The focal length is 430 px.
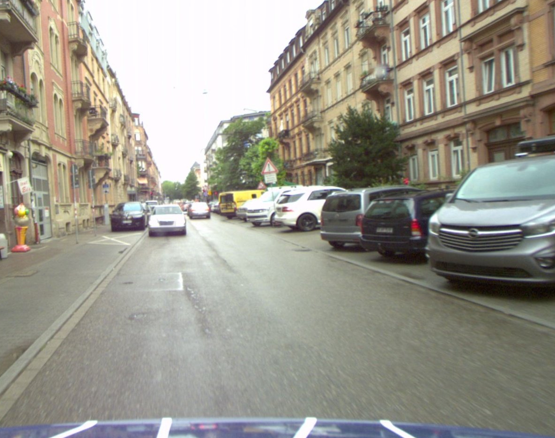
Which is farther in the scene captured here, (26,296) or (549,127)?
(549,127)

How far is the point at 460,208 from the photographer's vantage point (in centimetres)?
794

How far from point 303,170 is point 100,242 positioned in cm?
3321

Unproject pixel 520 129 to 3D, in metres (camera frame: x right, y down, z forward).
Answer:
(10.34, -4.09, 22.68)

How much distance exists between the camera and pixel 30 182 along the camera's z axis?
49.7 feet

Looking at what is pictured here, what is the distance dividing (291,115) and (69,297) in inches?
1816

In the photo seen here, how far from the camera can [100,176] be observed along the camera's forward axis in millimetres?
27848

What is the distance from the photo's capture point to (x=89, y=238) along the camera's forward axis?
1851 centimetres

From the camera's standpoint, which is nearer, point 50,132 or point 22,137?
point 22,137

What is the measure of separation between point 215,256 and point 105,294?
5.27m

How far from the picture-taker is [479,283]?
6.87 m

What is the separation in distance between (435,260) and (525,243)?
3.67 ft

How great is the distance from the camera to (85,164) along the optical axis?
2543cm

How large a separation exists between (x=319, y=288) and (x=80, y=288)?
15.0ft

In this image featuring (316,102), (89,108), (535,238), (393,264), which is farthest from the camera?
(316,102)

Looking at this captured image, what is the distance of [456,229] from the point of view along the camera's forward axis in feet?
23.5

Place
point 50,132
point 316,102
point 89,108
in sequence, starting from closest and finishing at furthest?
point 50,132, point 89,108, point 316,102

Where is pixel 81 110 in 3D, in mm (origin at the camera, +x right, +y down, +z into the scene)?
(-12600, -6996, 24936)

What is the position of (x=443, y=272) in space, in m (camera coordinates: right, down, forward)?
(2.24, 0.76, 7.06)

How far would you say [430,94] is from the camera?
2653cm

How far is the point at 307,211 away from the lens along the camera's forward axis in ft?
60.6

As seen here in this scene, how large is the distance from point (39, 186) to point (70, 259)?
23.3 feet

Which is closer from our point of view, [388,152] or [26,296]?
[26,296]
